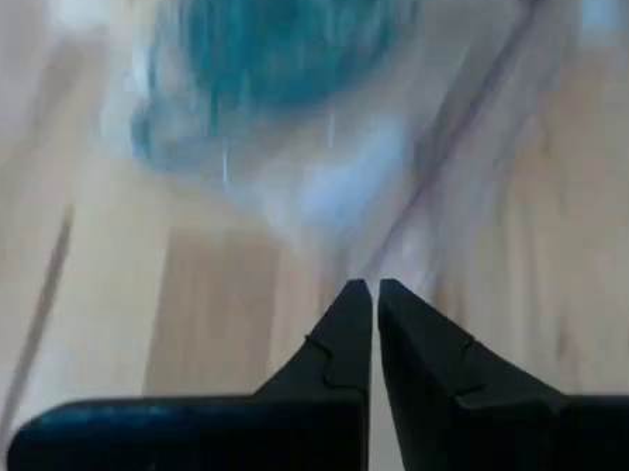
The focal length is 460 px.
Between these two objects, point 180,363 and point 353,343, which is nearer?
point 353,343

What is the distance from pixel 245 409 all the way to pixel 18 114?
0.752 feet

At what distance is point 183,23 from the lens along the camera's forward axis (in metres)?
0.21

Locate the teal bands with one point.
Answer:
[265,49]

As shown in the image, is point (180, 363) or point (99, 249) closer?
point (180, 363)

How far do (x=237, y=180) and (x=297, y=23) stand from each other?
0.08 m

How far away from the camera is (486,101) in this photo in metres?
0.17

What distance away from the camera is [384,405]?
5.61 inches

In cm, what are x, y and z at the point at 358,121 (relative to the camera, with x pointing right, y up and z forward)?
(1.7, 4.4, 17.7)

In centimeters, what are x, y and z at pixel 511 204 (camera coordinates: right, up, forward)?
(6.8, 1.1, 15.5)

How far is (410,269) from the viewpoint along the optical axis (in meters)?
0.15

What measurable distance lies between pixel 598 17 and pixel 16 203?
246 mm

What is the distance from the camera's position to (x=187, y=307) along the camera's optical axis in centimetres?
16.6

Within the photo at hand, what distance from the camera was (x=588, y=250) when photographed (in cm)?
14.5

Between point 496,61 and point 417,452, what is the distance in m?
0.15

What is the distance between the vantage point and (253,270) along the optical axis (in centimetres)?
16.6

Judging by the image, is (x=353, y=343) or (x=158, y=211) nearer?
(x=353, y=343)

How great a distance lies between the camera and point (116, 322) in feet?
0.56
